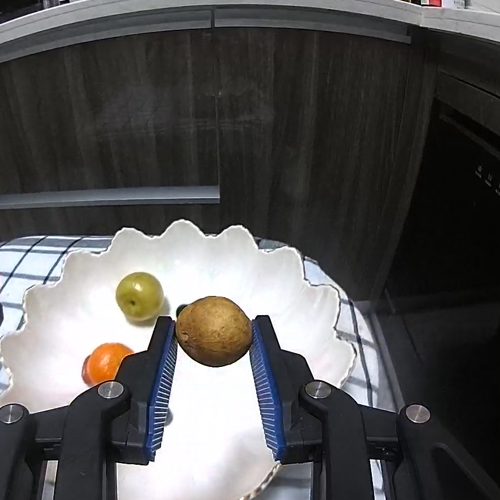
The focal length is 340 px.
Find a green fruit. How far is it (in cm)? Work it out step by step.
Pixel: (139, 294)
Opposite edges: (132, 273), (147, 319)
Span in pixels = sqrt((147 - 132)**2 + (319 - 273)**2) = 48 px
Physical span ~ 4.7 cm
Distance = focal length * physical span / span in pixels = 340 * 4.7 / 48 = 33.3 cm
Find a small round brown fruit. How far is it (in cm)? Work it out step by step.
Pixel: (212, 328)
Opposite edges: (188, 305), (240, 358)
Span in pixels = sqrt((240 - 188)**2 + (358 - 305)**2) = 74 px
Physical span ~ 2.5 cm
Distance = focal length * physical span / span in pixels = 340 * 2.5 / 74 = 11.5 cm
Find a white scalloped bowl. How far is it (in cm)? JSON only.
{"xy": [212, 457], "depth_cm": 21.5}
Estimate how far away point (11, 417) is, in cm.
6.3
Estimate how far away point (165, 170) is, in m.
0.657
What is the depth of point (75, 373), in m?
0.278
